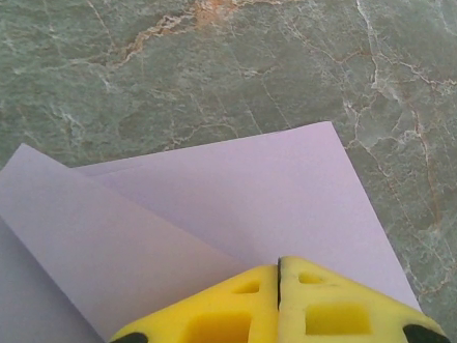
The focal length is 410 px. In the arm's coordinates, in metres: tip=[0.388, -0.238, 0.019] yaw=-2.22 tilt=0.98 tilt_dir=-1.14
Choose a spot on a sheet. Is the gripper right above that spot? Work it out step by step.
Sheet: pixel (255, 192)
Where the gripper would land: (267, 281)
Error right in the picture ≈ -0.006 m
Error up in the picture ≈ 0.022 m
Picture right, in the arm's axes = (cos(yaw), sin(yaw)) = (cos(-2.22), sin(-2.22)) = (-0.605, -0.797)
Picture up, in the arm's axes = (-sin(yaw), cos(yaw)) = (0.797, -0.605)
Move = error right * picture right + error up * picture up = -0.006 * (-0.605, -0.797) + 0.022 * (0.797, -0.605) = (0.021, -0.009) m
New position = tip + move = (0.388, -0.238) + (0.021, -0.009) = (0.409, -0.247) m
Length of the move = sqrt(0.021^2 + (-0.009)^2) = 0.023 m
Lined up (within 0.02 m)? 0.023 >= 0.02, so no
